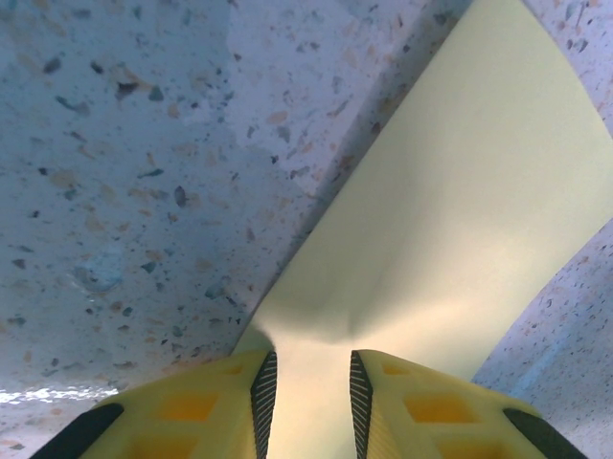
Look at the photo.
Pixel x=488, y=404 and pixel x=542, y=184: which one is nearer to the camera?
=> pixel x=488, y=404
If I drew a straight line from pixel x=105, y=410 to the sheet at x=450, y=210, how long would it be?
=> 8.4 centimetres
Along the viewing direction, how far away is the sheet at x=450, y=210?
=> 9.2 centimetres
